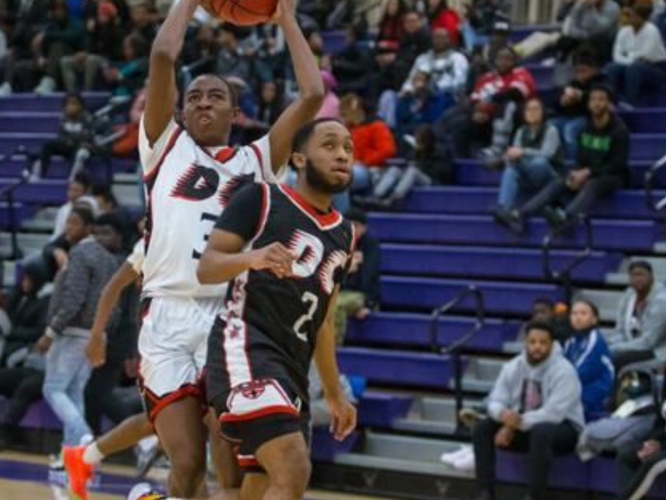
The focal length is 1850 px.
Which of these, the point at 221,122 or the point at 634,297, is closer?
the point at 221,122

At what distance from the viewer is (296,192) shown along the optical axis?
562 cm

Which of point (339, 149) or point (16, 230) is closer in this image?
point (339, 149)

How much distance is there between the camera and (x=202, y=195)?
6298 mm

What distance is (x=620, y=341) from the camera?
13772 mm

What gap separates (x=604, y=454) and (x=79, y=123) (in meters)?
9.25

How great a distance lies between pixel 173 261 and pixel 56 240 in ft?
32.9

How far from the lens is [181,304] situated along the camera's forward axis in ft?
20.8

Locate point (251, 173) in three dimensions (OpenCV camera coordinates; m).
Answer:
(-0.28, -0.26, 6.28)

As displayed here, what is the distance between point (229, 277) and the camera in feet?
17.6

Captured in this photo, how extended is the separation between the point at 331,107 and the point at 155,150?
1125cm

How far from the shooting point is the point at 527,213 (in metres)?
16.0

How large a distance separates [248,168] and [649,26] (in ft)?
38.6

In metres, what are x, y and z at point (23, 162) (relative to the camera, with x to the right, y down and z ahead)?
(-3.65, -1.04, 21.64)

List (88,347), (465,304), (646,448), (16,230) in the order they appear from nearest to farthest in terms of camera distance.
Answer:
(88,347) → (646,448) → (465,304) → (16,230)

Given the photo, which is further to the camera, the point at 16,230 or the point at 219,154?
the point at 16,230

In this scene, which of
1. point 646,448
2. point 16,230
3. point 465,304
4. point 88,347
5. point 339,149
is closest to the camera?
point 339,149

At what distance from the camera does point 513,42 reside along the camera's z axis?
65.8 ft

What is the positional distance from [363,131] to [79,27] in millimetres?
6552

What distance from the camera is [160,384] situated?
618 centimetres

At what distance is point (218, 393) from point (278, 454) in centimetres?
28

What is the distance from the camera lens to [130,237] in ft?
51.9

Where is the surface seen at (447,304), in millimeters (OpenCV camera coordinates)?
(928, 439, 15006)
